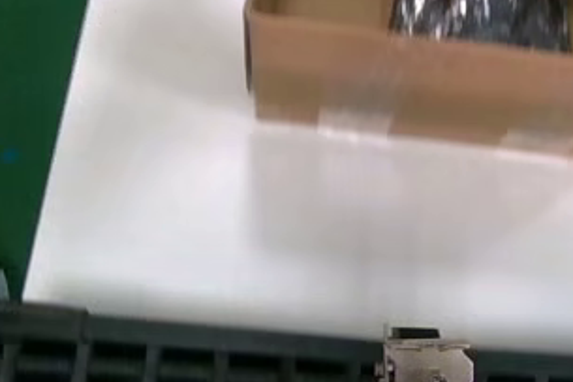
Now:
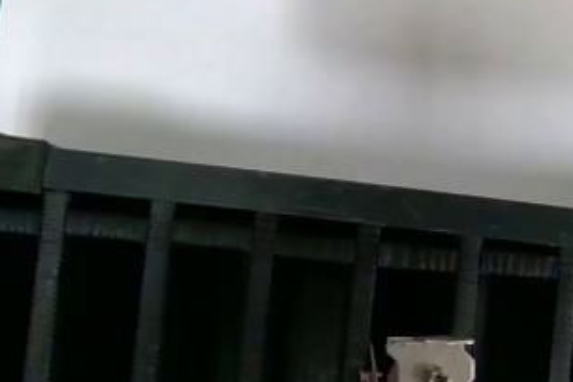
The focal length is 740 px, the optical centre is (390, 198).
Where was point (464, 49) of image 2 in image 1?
[366, 248]
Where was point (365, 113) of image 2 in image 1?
[296, 294]
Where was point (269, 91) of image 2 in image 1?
[228, 280]
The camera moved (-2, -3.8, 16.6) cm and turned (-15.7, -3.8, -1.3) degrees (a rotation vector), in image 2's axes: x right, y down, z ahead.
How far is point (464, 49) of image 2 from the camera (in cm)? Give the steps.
In image 1: (366, 248)
Lens distortion: small
Corrected for the turn = (366, 248) rotated by (15.7, 3.8, 1.3) degrees = (417, 43)
Disparity in x = 417 - 464 = -47 px
Pixels from centre = 417 - 390 = 27 px
Depth = (focal length * move right - pixels from centre * move ahead) / disparity = (740 * (-2) - 27 * 16.6) / (-47) = (-1480 - 448.2) / (-47) = -1928.2 / (-47) = 41.0 cm
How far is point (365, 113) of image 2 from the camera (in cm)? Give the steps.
In image 1: (296, 294)
Lens distortion: small
Corrected for the turn = (296, 294) rotated by (15.7, 3.8, 1.3) degrees = (346, 88)
Disparity in y = 88 - 113 = -25 px
Pixels from centre = 88 - 198 = -110 px
Depth = (focal length * move down - pixels from centre * move ahead) / disparity = (740 * (-3.8) - (-110) * 16.6) / (-25) = (-2812 - (-1826)) / (-25) = -986 / (-25) = 39.4 cm
